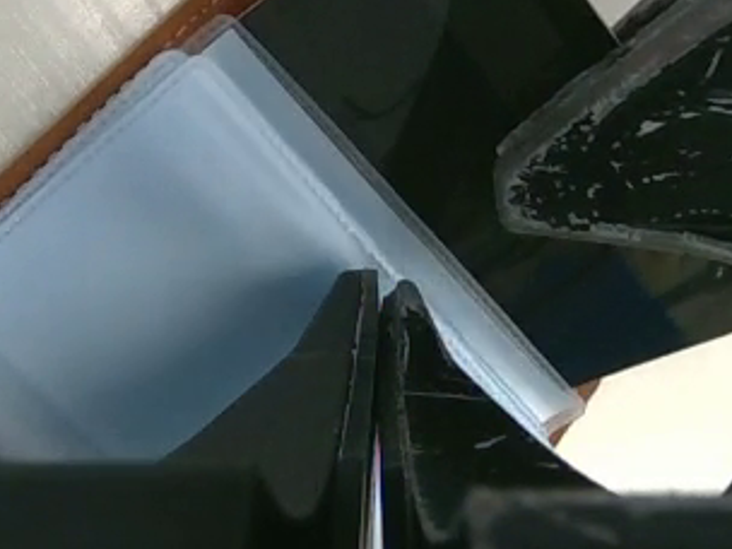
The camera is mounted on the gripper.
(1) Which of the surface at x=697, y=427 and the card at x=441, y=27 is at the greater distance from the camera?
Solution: surface at x=697, y=427
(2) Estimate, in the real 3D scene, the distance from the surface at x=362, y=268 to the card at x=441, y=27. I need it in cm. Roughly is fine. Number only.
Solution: 4
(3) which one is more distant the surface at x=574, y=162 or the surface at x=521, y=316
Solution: surface at x=521, y=316
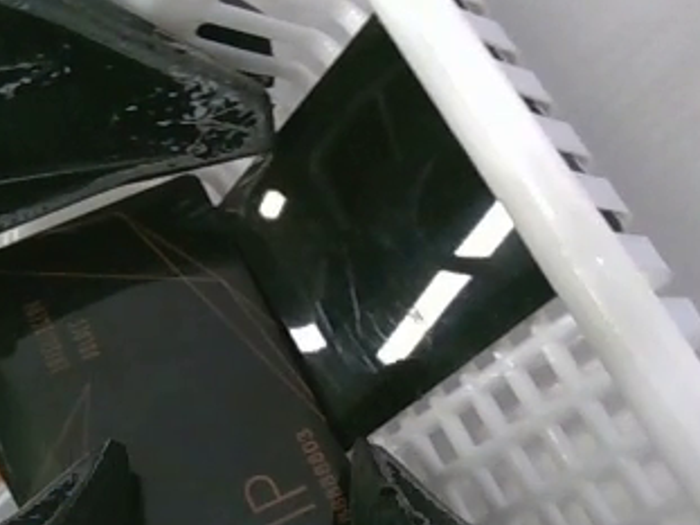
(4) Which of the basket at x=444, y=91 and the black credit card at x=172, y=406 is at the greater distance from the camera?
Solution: black credit card
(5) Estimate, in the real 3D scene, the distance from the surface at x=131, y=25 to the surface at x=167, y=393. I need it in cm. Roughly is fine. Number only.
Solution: 6
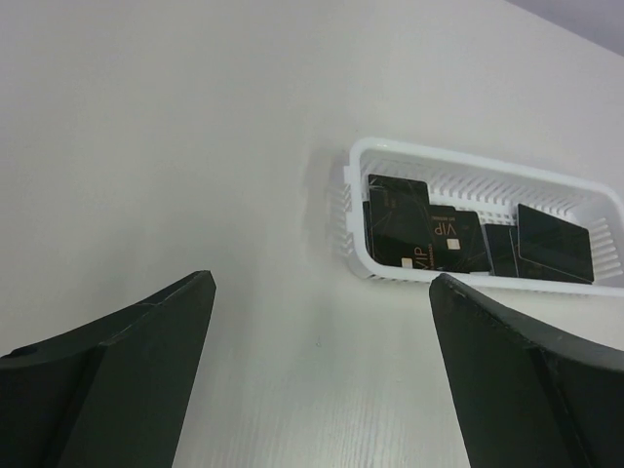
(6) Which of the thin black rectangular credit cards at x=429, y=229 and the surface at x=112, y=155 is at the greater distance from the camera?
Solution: thin black rectangular credit cards at x=429, y=229
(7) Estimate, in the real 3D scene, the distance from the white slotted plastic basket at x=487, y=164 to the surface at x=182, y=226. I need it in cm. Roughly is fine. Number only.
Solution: 24
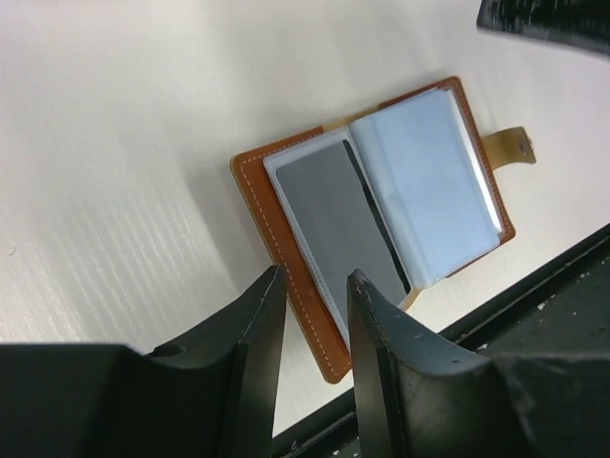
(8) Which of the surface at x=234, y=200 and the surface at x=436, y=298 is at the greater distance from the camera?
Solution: surface at x=436, y=298
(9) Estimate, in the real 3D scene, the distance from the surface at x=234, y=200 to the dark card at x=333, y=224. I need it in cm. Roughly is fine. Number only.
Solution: 5
